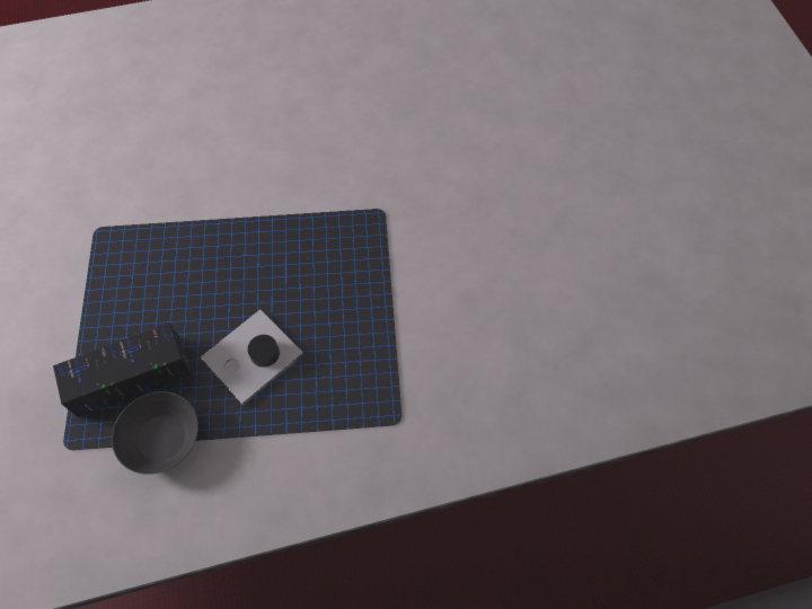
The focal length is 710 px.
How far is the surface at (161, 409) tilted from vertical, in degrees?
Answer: 48
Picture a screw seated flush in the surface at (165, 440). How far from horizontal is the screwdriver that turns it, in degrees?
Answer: 90
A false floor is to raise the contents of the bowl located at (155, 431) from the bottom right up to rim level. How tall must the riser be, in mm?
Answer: 30
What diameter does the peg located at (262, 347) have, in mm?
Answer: 44
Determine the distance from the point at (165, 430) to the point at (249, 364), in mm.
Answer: 149
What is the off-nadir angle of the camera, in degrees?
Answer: 27
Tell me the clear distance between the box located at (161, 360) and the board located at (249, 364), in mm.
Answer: 19
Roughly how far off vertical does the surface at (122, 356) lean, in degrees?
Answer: 90
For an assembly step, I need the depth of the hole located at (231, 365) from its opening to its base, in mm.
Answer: 5
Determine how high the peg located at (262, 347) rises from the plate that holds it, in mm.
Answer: 22
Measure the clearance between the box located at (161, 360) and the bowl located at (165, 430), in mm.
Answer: 20
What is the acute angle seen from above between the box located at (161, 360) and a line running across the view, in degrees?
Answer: 23
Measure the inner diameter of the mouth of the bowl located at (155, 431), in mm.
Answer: 115
